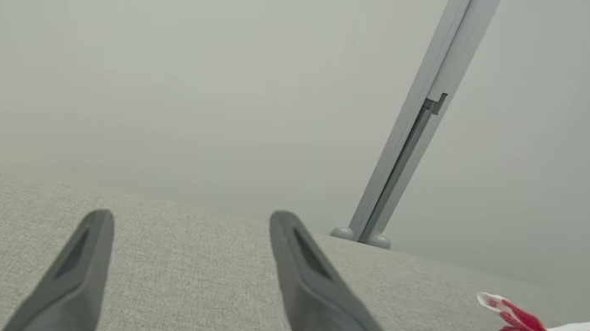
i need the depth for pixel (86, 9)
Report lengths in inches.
23.1 in, roughly.
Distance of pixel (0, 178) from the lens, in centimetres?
35.9 cm or so.
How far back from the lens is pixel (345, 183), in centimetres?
73.9 cm, roughly.
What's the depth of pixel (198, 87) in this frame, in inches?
The depth is 25.6 in.
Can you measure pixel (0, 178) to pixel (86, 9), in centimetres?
34.1 cm
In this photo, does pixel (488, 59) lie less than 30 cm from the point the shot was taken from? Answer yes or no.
No.
